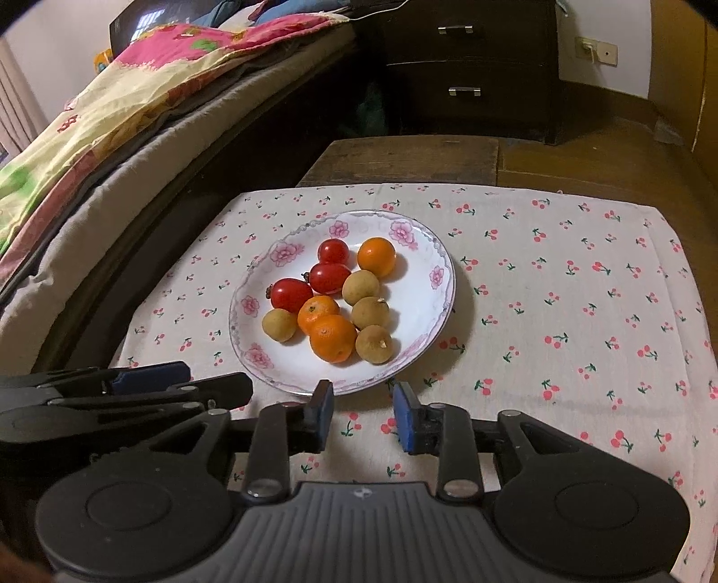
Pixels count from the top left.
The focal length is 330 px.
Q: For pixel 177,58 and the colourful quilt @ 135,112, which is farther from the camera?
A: pixel 177,58
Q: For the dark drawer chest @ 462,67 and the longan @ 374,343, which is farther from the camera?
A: dark drawer chest
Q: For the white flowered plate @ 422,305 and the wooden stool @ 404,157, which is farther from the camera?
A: wooden stool
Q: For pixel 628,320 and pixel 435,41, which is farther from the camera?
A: pixel 435,41
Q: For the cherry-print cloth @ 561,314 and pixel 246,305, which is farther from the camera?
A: pixel 246,305
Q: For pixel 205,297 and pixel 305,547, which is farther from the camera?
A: pixel 205,297
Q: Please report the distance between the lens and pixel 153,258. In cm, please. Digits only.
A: 36.4
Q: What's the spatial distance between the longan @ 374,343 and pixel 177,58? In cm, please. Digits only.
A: 77.1
